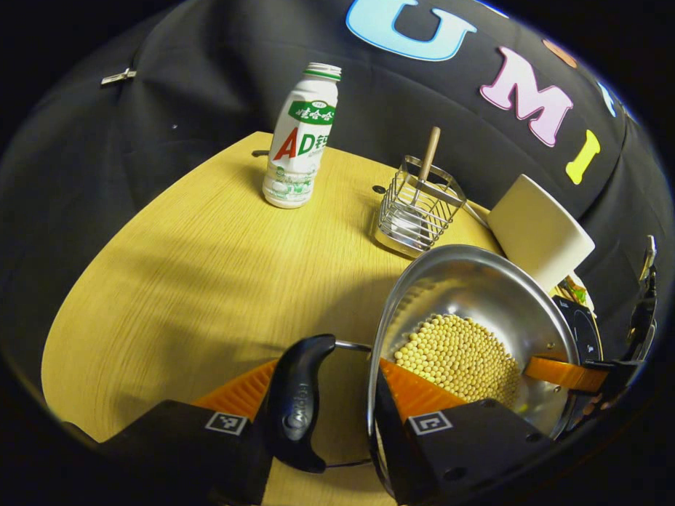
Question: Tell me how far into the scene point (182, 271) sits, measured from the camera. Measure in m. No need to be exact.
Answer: 0.17

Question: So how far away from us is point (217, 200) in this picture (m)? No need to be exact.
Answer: 0.25

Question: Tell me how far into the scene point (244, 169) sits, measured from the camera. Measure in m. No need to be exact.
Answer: 0.32

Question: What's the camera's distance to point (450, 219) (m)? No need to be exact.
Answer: 0.24

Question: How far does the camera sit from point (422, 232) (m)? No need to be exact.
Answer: 0.28

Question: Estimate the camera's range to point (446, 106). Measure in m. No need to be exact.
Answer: 0.43

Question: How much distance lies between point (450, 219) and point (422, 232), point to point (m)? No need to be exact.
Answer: 0.05

